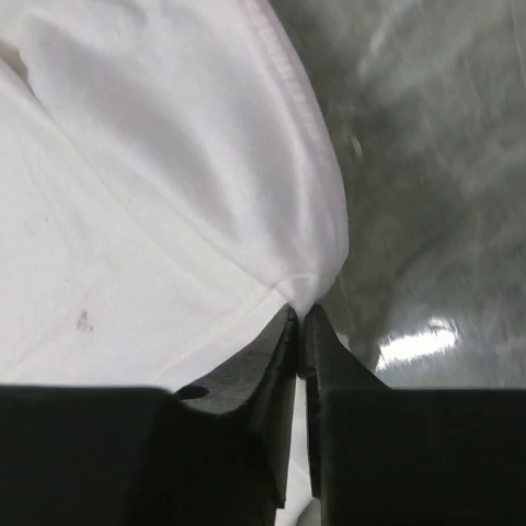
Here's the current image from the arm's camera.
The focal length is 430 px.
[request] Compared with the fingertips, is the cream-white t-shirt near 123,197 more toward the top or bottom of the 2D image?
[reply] Top.
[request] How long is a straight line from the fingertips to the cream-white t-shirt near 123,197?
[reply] About 6.0 in.
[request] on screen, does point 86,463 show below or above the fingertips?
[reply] Below.
